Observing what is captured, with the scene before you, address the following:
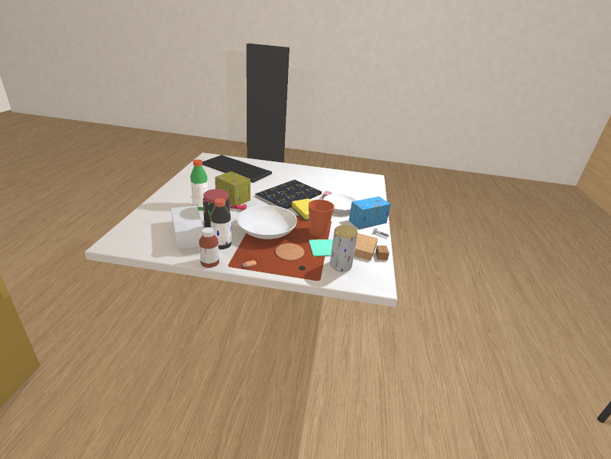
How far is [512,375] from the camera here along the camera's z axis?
6.108 feet

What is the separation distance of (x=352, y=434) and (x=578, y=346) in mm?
1448

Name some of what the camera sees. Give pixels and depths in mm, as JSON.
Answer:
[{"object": "tile", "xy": [321, 247], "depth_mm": 1157}, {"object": "box", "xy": [365, 246], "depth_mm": 1137}, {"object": "bowl", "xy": [266, 221], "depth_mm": 1268}, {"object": "can", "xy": [343, 248], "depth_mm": 1019}]

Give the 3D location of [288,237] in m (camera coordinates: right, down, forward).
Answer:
(-0.056, 0.026, 1.199)

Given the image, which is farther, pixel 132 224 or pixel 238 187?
pixel 238 187

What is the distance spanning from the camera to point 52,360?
5.677ft

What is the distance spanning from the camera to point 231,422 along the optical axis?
5.056 ft

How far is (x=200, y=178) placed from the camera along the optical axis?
124.7cm

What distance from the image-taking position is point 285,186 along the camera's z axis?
1.512 metres

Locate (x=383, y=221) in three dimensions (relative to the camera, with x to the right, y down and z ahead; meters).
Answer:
(0.278, -0.029, 1.319)

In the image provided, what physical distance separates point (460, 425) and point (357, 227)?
1.044 metres

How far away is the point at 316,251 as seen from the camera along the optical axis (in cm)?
113.7

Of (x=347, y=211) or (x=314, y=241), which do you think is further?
(x=347, y=211)

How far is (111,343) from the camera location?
1.843 m

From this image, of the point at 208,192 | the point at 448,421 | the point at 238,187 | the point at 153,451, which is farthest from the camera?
the point at 448,421

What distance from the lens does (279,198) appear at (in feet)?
4.633

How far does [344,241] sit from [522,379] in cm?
147.4

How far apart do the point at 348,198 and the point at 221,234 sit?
1.835ft
